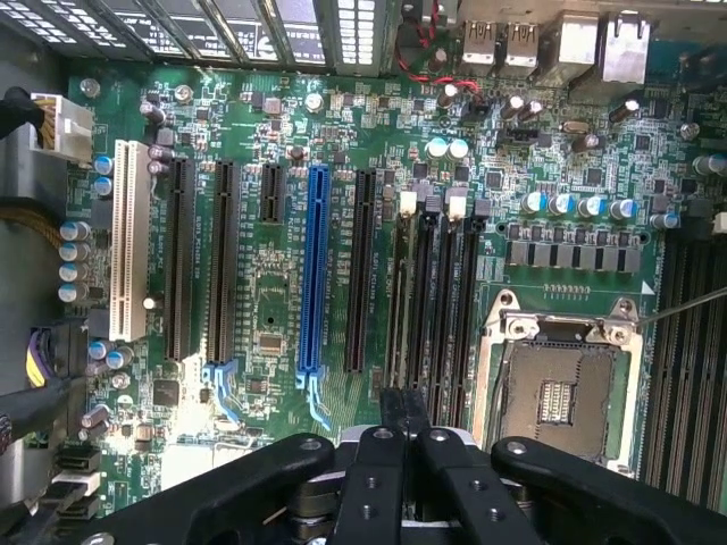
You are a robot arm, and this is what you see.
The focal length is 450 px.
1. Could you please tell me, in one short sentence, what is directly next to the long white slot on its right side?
A long black slot is next to it.
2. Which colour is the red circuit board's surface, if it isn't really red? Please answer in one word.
Green
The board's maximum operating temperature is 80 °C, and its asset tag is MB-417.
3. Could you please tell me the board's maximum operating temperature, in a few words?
80 °C
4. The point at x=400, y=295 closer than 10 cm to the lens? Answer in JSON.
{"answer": false}
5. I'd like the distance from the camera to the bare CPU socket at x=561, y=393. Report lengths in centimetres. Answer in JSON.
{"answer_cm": 20.7}
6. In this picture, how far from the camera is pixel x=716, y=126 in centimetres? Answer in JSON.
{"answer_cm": 20.1}
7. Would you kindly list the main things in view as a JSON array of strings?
["circuit board", "expansion slots", "memory slots", "CPU socket", "capacitors", "gripper"]
